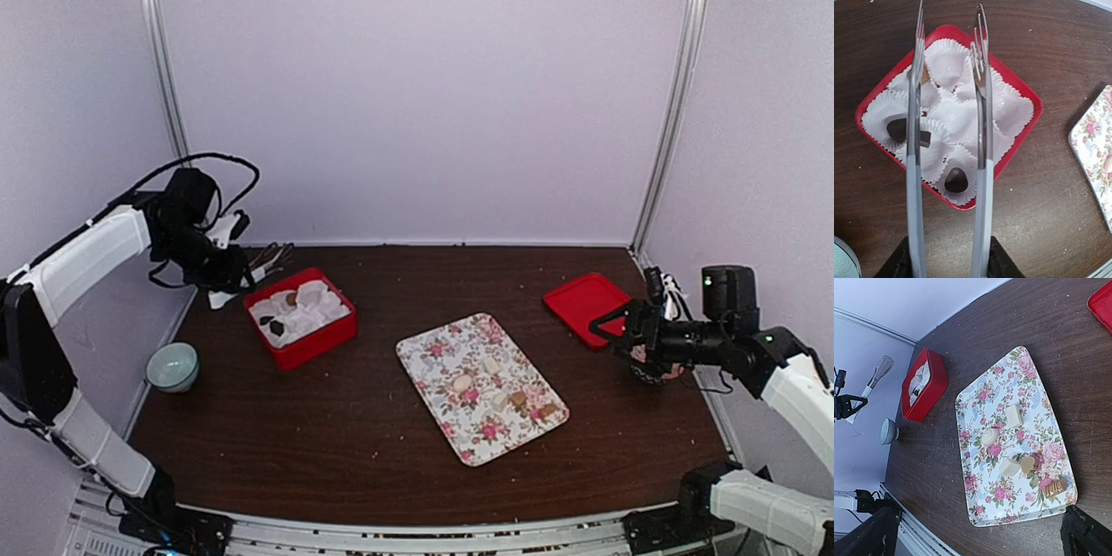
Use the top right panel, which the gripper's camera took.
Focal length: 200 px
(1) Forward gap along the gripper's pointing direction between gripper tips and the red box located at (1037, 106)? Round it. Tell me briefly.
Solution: Something like 19 cm.
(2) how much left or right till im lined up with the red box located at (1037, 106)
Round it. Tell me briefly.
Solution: About 12 cm right, I think.
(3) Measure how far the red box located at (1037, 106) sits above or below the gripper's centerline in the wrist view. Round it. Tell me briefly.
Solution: About 3 cm up.
